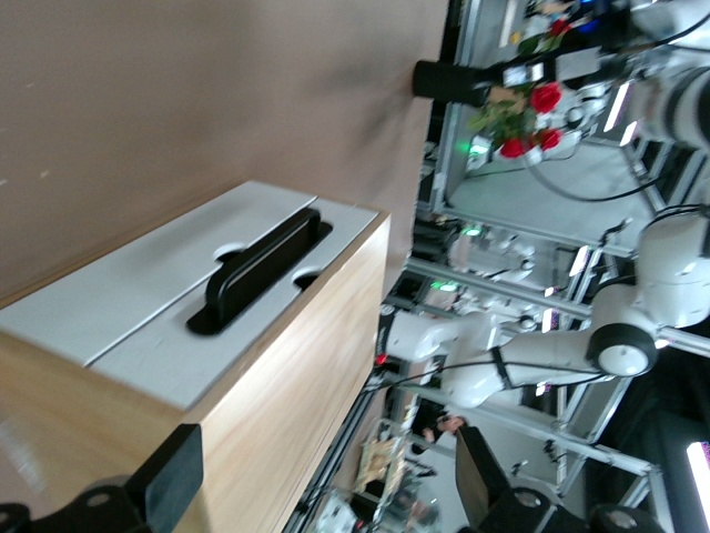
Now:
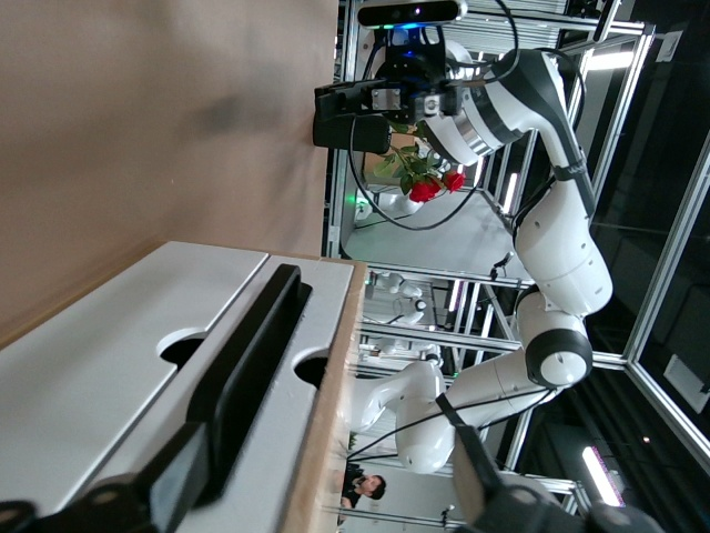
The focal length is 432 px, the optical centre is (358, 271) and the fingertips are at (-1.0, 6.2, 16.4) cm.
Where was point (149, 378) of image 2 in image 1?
[203, 269]
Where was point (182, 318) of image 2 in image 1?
[237, 236]
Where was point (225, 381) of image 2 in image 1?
[230, 274]
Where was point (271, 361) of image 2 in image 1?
[278, 271]
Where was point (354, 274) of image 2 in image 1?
[374, 220]
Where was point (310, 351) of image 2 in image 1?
[308, 269]
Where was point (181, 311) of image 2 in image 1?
[238, 231]
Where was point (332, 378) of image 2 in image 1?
[313, 288]
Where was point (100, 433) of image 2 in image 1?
[167, 293]
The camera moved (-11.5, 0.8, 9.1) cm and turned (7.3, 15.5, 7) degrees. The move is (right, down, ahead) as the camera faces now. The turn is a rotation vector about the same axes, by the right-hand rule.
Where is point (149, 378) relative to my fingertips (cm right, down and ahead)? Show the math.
Match in image 1: (203, 269)
Lens distortion: small
Without the rotation = (203, 269) rotated by (-7.3, -15.5, -7) degrees = (55, 359)
Disparity in x = 55 - 149 = -94 px
Pixels from centre = 55 - 358 = -303 px
Depth = (focal length · move right - pixels from centre · move ahead) / disparity = (432 · (-11.5) - (-303) · 9.1) / (-94) = (-4968 - (-2757.3)) / (-94) = -2210.7 / (-94) = 23.5 cm
Right of the camera ≈ -11.5 cm
Down from the camera ≈ 5.9 cm
Offset = (right, down, depth) - fingertips = (-11.5, 5.9, 23.5) - (-1.0, 6.2, 16.4) = (-10.5, -0.3, 7.1) cm
Between the fingers? no
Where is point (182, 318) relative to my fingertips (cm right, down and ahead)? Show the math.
Match in image 1: (237, 236)
Lens distortion: small
Without the rotation = (237, 236) rotated by (-7.3, -15.5, -7) degrees = (97, 315)
Disparity in x = 97 - 182 = -85 px
Pixels from centre = 97 - 358 = -261 px
Depth = (focal length · move right - pixels from centre · move ahead) / disparity = (432 · (-11.5) - (-261) · 9.1) / (-85) = (-4968 - (-2375.1)) / (-85) = -2592.9 / (-85) = 30.5 cm
Right of the camera = (x - centre x) · depth / focal length = (182 - 358) · 30.5 / 432 = -12.4 cm
Down from the camera = (y - centre y) · depth / focal length = (318 - 271) · 30.5 / 432 = 3.3 cm
Offset = (right, down, depth) - fingertips = (-12.4, 3.3, 30.5) - (-1.0, 6.2, 16.4) = (-11.4, -2.9, 14.1) cm
Between the fingers? no
